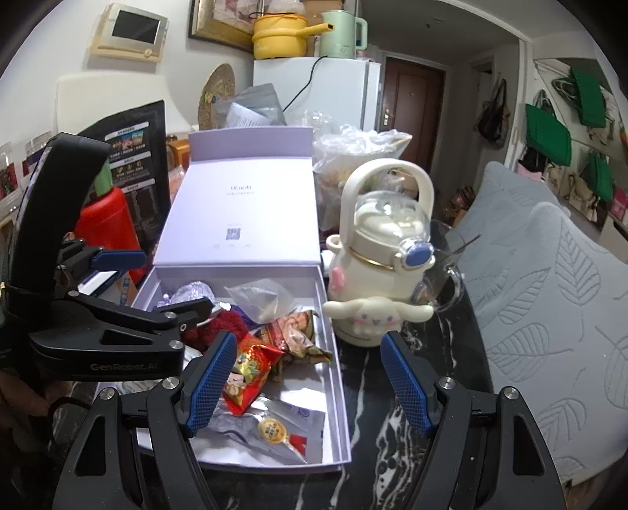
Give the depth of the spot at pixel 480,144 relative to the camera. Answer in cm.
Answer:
The spot at pixel 480,144 sits about 174.8 centimeters away.
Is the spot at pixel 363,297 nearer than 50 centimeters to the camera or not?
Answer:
yes
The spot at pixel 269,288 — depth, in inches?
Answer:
It's 9.8 inches away.
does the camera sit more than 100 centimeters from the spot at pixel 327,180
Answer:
no
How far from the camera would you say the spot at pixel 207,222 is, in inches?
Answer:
Looks like 12.2 inches.
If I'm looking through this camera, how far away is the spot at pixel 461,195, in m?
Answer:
Estimated at 1.921 meters.
